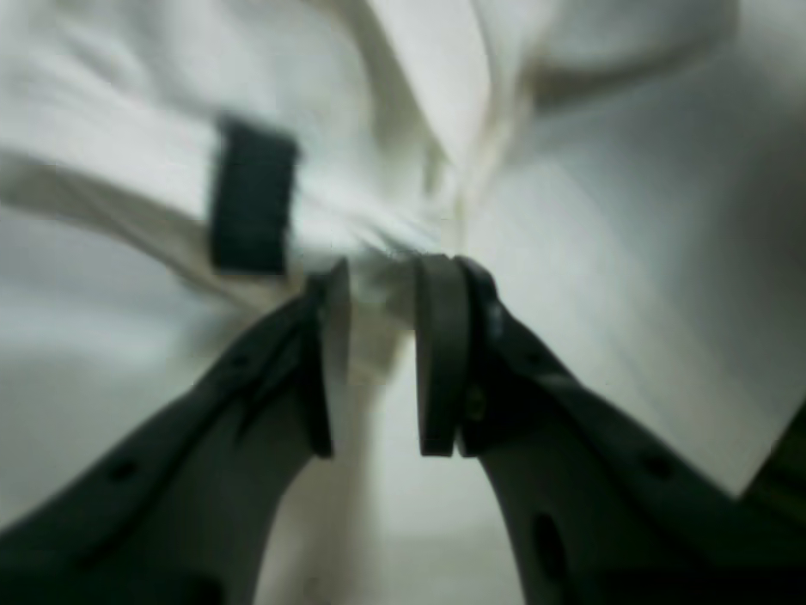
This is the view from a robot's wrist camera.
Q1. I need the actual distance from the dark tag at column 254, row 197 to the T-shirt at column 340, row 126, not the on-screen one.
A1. The 3D distance between the dark tag and the T-shirt comes to 2.9 centimetres.

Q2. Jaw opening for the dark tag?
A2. To fit around the dark tag, the fingers should spread 2.1 centimetres.

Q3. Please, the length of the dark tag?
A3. The span of the dark tag along its longest direction is 3.9 centimetres.

